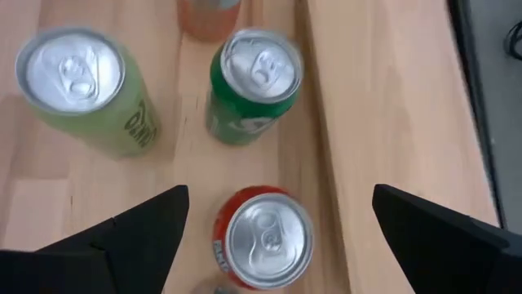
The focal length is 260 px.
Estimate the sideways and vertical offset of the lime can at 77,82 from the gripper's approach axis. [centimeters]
11.3 cm left; 3.9 cm up
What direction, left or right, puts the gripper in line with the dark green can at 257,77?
left
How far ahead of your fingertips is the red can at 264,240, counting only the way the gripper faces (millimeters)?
28 mm
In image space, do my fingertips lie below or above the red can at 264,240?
above
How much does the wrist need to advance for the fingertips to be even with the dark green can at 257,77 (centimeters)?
7.9 cm
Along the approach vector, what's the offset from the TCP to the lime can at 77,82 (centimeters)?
5.4 cm
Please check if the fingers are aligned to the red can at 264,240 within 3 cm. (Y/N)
N
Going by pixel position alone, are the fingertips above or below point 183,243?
above
